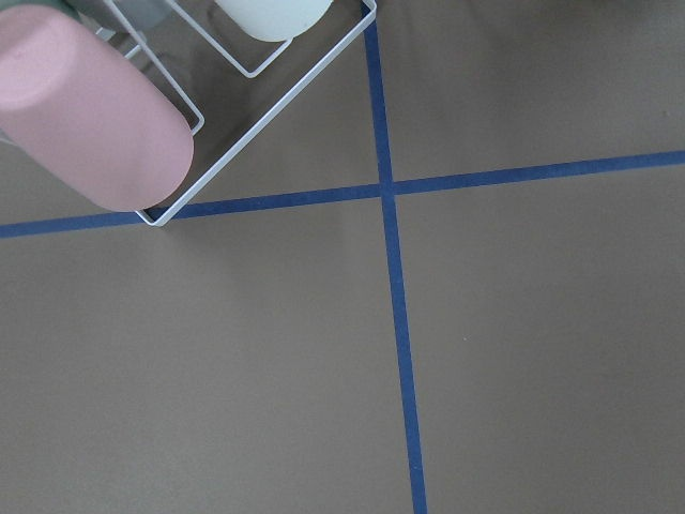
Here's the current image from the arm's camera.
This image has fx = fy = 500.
Prompt: I want to know how far the spot at pixel (335, 417) is from the camera.
Response: 14.3 inches

Prompt: Distance of the spot at pixel (44, 18) from the lens?
Response: 8.4 inches

Prompt: How far is the spot at pixel (139, 146) away from the spot at pixel (384, 365)?
Response: 8.6 inches

Prompt: What's the camera's distance to the spot at pixel (284, 64)?
Response: 14.2 inches

